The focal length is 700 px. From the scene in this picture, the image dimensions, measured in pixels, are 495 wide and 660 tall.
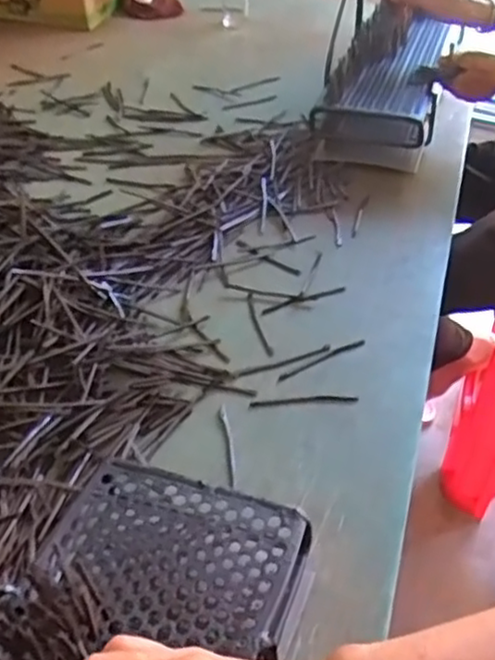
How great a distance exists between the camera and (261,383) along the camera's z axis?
64.3 cm

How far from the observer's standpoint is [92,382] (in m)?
0.635

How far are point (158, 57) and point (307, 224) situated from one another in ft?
2.077

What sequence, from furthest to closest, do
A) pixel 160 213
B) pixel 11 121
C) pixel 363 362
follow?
1. pixel 11 121
2. pixel 160 213
3. pixel 363 362

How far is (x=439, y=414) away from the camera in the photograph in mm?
1414

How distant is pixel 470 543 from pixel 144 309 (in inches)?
30.49

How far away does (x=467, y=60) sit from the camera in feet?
3.033

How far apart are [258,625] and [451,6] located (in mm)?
907

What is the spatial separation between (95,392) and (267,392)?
0.151m

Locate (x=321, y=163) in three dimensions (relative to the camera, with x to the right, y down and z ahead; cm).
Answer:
(10.1, -22.5, 94.0)

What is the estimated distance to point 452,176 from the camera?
991 mm

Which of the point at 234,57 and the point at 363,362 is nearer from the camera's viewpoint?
the point at 363,362

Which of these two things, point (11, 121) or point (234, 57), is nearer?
point (11, 121)

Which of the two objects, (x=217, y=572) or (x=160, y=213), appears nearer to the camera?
(x=217, y=572)

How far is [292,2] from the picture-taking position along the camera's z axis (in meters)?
1.343

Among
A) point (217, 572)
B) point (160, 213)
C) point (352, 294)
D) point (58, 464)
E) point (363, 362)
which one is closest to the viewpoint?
point (217, 572)

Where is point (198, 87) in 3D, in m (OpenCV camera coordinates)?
(-0.080, -0.403, 1.172)

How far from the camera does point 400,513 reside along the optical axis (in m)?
0.543

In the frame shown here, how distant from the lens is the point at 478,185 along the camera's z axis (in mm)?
1115

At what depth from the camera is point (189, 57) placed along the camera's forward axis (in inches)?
51.30

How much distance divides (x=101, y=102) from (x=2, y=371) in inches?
25.88

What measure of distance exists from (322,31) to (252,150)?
1.347ft

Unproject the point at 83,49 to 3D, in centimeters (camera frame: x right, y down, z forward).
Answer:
(-29.8, -51.6, 131.9)
